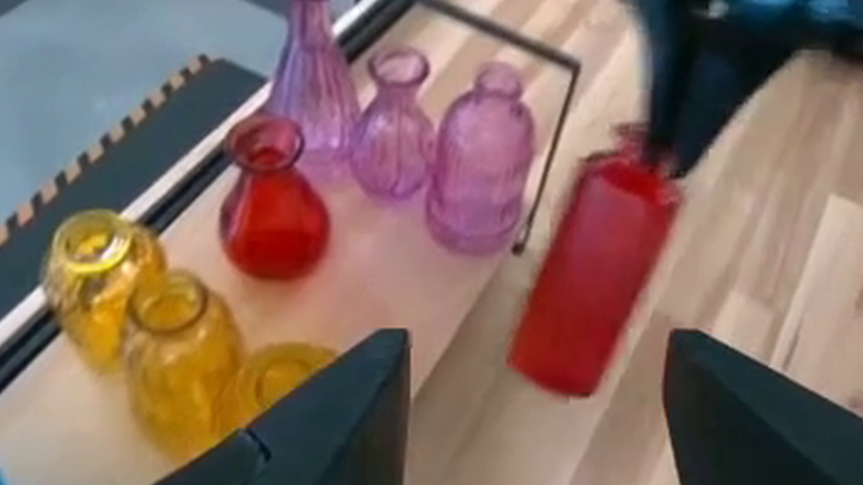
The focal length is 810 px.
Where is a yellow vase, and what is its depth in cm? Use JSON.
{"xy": [103, 254], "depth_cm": 39.4}
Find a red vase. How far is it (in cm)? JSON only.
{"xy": [274, 210], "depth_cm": 46.5}
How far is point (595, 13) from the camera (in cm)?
78.8
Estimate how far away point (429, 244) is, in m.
0.540
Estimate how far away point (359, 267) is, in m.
0.522
